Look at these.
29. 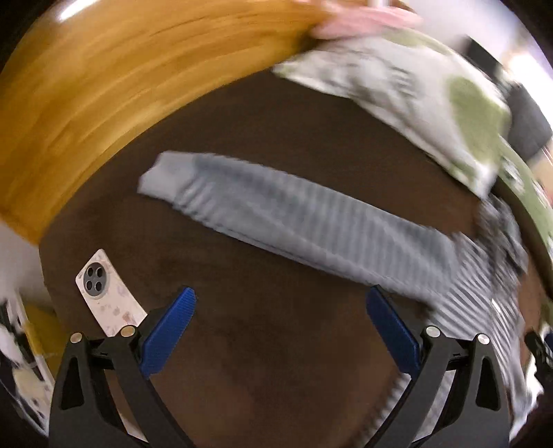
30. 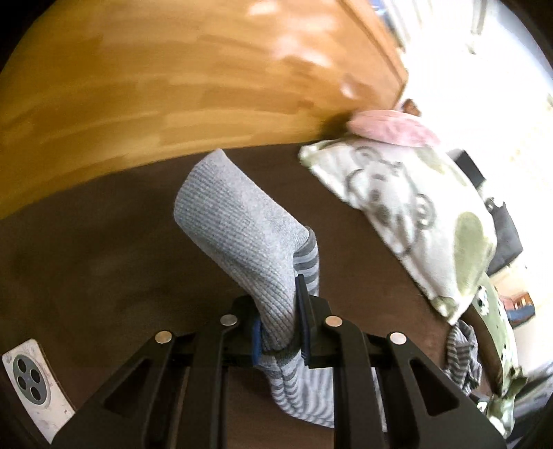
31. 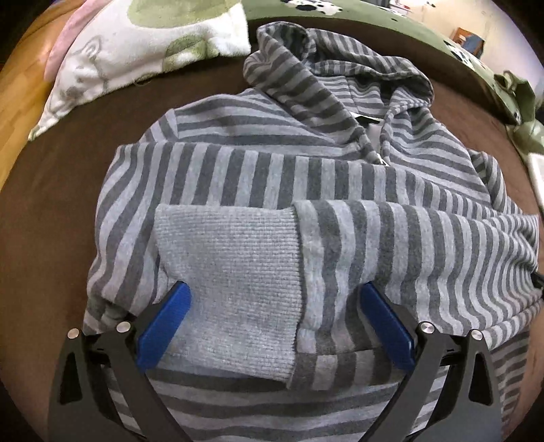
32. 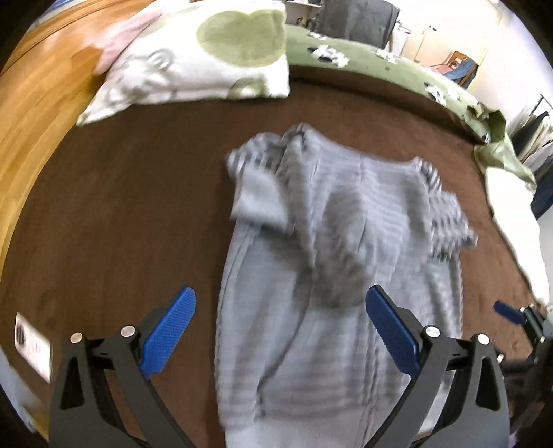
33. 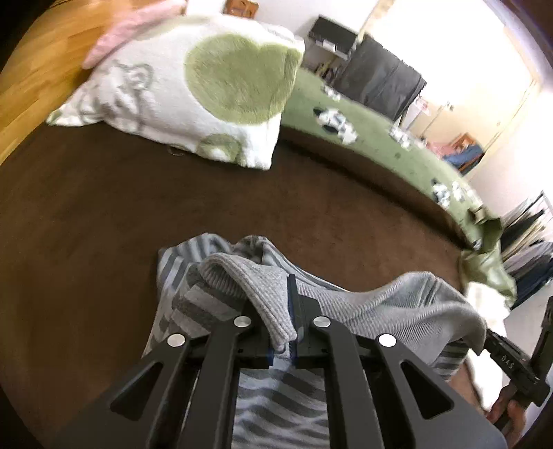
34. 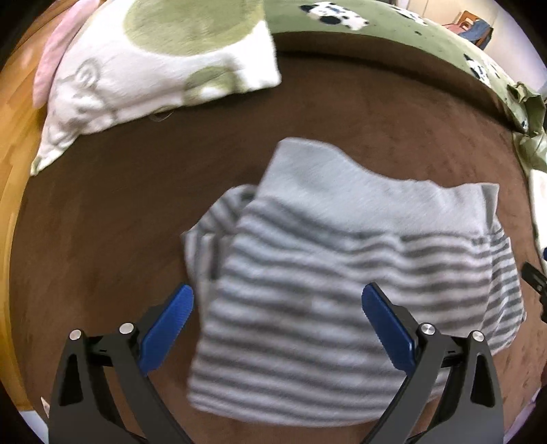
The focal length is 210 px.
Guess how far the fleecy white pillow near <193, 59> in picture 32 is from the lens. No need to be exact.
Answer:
356 mm
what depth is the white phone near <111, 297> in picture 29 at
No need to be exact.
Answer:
199 mm
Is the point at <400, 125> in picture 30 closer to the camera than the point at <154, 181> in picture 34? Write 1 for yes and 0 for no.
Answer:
0
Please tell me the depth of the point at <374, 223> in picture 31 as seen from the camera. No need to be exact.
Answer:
103 mm
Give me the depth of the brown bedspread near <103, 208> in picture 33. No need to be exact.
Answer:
271 mm
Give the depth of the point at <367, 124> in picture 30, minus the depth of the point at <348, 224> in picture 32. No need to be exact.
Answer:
228 mm
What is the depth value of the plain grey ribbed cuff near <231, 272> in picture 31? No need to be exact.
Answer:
101 mm
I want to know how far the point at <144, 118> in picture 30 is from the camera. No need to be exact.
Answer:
228 mm
